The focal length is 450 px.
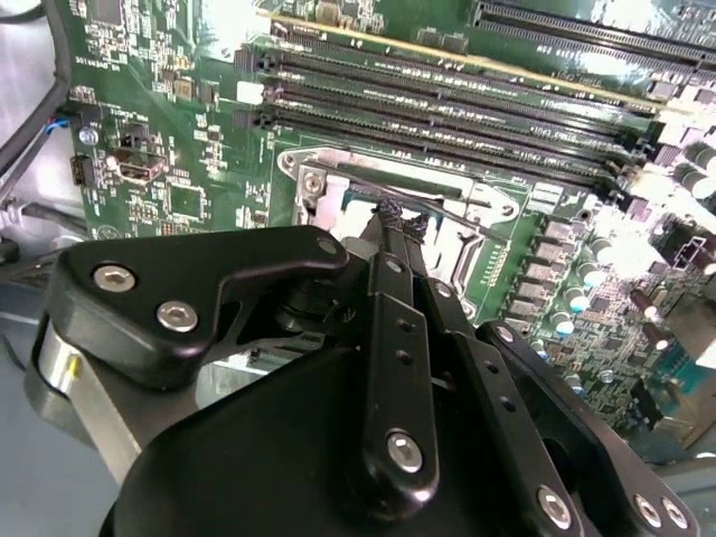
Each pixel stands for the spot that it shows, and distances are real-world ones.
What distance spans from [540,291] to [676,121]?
8.3 cm

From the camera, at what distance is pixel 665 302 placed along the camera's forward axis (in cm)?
20.1

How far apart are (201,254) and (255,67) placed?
0.091 m

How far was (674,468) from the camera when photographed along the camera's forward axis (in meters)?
0.199

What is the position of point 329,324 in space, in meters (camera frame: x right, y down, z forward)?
(-0.006, 0.014, 0.108)

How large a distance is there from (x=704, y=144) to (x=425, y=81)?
108mm

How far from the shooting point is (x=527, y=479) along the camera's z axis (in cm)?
6.6

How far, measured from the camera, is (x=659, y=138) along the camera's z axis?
0.152 metres

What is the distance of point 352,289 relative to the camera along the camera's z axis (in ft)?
0.367

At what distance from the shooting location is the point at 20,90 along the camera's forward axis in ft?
0.644

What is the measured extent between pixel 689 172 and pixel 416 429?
0.170m

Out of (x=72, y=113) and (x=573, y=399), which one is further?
(x=72, y=113)

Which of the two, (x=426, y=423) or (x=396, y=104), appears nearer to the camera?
(x=426, y=423)

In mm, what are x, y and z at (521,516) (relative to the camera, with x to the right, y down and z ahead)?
(23, 35, 61)

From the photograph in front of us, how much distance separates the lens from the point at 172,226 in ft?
0.690

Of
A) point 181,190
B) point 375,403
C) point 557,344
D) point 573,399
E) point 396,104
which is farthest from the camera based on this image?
point 557,344

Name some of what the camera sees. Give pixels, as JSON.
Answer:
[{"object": "thin wire lever", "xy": [449, 214]}]

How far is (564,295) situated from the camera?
0.205m
